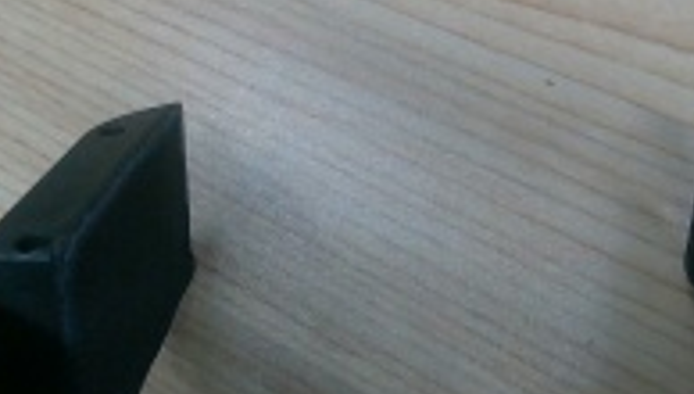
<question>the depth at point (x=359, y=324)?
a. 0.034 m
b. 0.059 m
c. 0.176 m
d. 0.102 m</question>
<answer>d</answer>
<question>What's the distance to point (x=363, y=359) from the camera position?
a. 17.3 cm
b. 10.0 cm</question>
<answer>b</answer>
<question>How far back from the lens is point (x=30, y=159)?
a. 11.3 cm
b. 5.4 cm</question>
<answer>a</answer>
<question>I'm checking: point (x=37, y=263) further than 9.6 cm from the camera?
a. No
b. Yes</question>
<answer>a</answer>
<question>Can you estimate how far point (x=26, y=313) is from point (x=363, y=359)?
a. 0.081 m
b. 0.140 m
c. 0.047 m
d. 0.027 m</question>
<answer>c</answer>
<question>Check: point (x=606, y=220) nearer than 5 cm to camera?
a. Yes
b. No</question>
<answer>b</answer>
